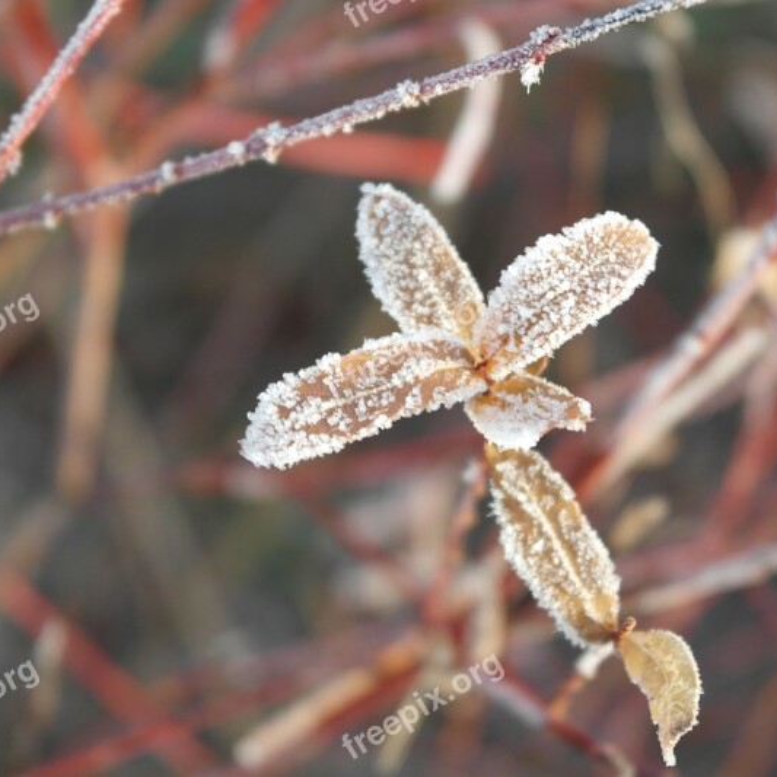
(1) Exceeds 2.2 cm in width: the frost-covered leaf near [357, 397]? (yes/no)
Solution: no
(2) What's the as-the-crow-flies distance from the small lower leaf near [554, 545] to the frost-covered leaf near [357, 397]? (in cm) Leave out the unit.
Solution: 3.1
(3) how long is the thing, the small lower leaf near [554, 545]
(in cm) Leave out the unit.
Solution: 2.7
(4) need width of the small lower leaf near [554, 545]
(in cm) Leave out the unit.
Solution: 1.0
